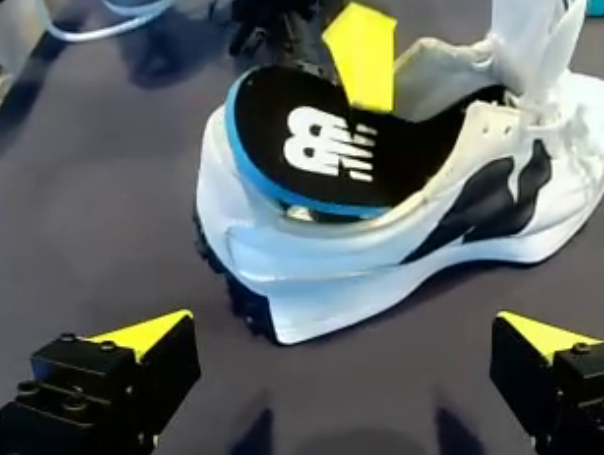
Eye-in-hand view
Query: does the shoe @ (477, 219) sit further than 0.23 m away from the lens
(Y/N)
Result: N
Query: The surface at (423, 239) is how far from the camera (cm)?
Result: 17.8
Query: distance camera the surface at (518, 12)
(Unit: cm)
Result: 15.8
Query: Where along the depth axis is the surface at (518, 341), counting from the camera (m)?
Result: 0.092
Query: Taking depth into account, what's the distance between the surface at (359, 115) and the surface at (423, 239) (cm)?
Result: 6.2
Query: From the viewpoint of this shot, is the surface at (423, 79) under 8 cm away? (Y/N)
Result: N
